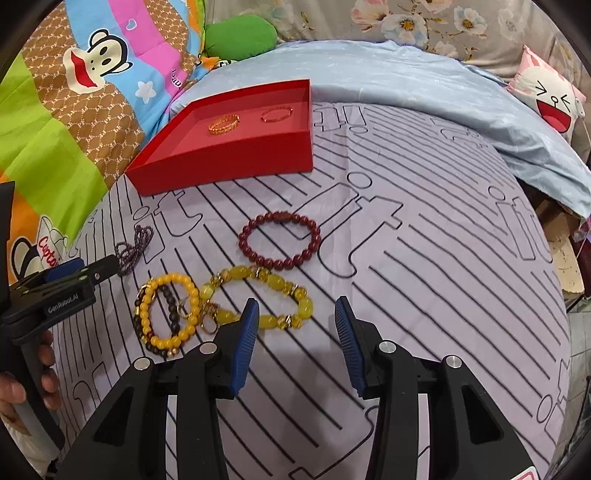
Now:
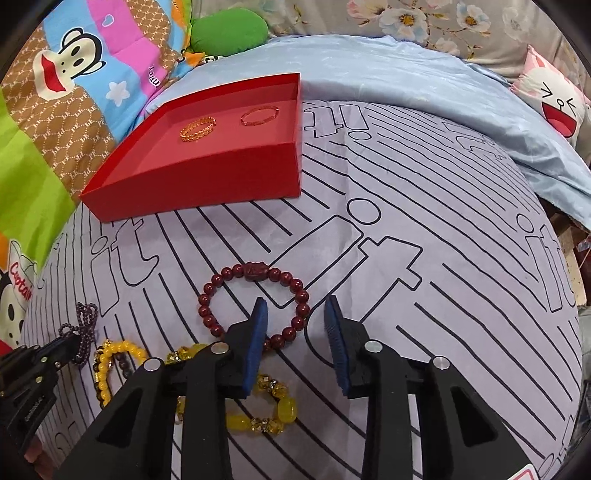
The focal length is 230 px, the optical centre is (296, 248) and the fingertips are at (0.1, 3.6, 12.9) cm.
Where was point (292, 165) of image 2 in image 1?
[307, 148]
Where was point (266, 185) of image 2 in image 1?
[286, 163]
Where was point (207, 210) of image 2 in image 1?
[240, 181]
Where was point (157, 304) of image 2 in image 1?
[201, 246]
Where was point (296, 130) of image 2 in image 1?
[308, 124]
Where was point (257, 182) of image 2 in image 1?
[279, 161]
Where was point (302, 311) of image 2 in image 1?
[316, 239]
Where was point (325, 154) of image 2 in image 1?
[330, 143]
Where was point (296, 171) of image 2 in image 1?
[310, 153]
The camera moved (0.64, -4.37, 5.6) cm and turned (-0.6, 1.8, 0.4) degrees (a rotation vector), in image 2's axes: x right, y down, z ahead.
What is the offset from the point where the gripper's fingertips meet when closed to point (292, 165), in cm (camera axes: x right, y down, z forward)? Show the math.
Match in image 1: (307, 148)
Lens distortion: too large to triangulate
Depth ≈ 15.0 cm
Right of the camera ≈ -0.2 cm
Down from the camera ≈ -5.7 cm
From the fingertips = (right, down, depth) − fingertips = (-0.2, -5.7, 15.0) − (0.1, 3.6, 12.9) = (-0.3, -9.3, 2.1) cm
Would the fingertips close on that exact spot? no
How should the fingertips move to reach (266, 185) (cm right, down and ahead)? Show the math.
Match in image 1: (286, 163)
Lens distortion: too large to triangulate
Depth ≈ 16.6 cm
Right of the camera ≈ -2.3 cm
Down from the camera ≈ -4.7 cm
From the fingertips = (right, down, depth) − fingertips = (-2.3, -4.7, 16.6) − (0.1, 3.6, 12.9) = (-2.4, -8.3, 3.7) cm
Would the fingertips close on that exact spot? no
